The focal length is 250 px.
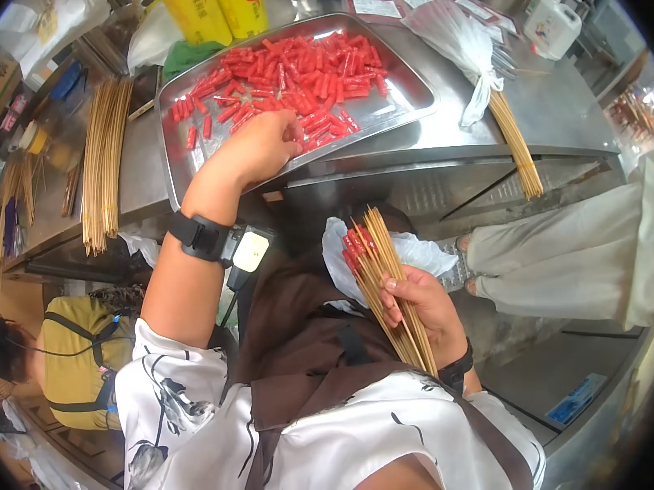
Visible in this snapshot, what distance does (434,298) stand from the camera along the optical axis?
0.919 ft

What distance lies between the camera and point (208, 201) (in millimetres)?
201

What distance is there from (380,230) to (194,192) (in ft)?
0.743

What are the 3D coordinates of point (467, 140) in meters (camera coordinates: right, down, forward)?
(0.221, -0.160, 0.323)

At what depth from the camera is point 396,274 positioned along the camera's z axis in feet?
1.017

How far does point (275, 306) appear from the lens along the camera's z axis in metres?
0.431

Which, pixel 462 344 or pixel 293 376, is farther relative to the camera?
pixel 462 344

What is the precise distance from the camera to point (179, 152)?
30.8 cm

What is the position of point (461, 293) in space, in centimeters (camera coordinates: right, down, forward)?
(63.5, 23.3, 105.2)

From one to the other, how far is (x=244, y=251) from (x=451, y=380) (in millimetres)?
289

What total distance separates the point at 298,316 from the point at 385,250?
191 millimetres

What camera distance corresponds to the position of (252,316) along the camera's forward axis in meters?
0.435

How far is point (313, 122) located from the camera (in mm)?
313

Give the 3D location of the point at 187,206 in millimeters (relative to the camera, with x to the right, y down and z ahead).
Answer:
(-128, -35, 204)

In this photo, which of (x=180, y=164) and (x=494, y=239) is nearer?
(x=180, y=164)

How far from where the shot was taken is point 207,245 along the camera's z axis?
206 mm

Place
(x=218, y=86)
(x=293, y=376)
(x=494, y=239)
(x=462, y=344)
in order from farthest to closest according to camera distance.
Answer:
(x=494, y=239) → (x=218, y=86) → (x=462, y=344) → (x=293, y=376)

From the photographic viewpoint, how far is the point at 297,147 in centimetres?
29.2

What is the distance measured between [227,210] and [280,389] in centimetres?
18.2

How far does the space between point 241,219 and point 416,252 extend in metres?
0.379

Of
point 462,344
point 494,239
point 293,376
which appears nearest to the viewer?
point 293,376

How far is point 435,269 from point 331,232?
0.660 ft
